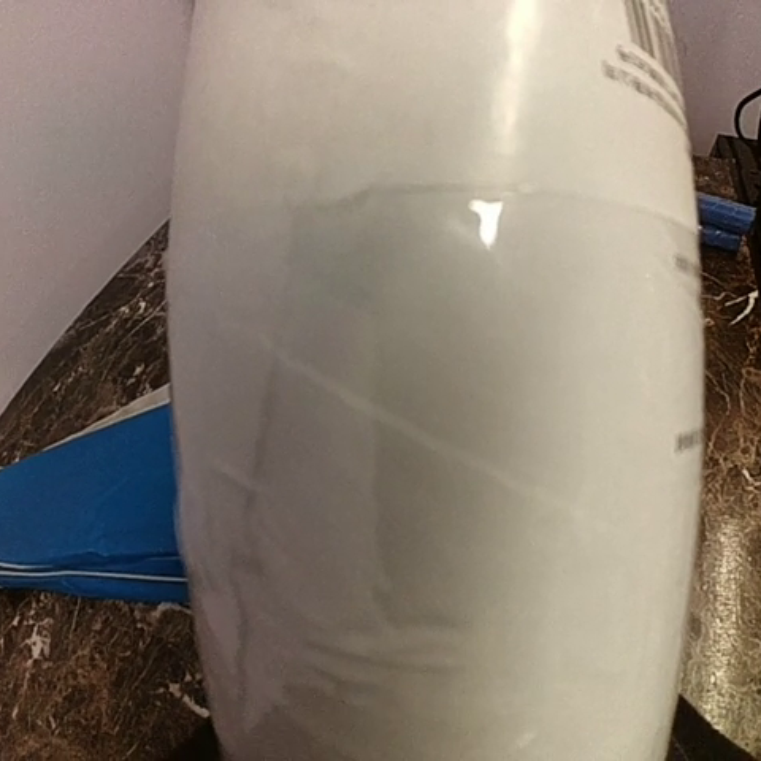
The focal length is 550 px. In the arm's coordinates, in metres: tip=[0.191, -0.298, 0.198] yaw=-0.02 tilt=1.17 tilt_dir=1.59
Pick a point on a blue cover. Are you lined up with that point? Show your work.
Blue cover: pixel (76, 519)
Going straight down, the gripper lands at: (451, 670)
Error right in the picture ≈ -0.269 m
Error up in the picture ≈ 0.120 m
Picture right, in the arm's axes = (cos(yaw), sin(yaw)) = (cos(-0.02), sin(-0.02)) = (1.000, -0.020)
Picture up, in the arm's axes = (-sin(yaw), cos(yaw)) = (0.020, 1.000)
Move = error right · picture right + error up · picture up = -0.269 · (1.000, -0.020) + 0.120 · (0.020, 1.000) = (-0.267, 0.125) m
Goal = tip + move = (0.191, -0.298) + (-0.267, 0.125) = (-0.076, -0.173) m
Length of the move = √((-0.267)² + 0.125²) = 0.295 m
Lined up (within 0.02 m)? 0.295 ≥ 0.02, so no
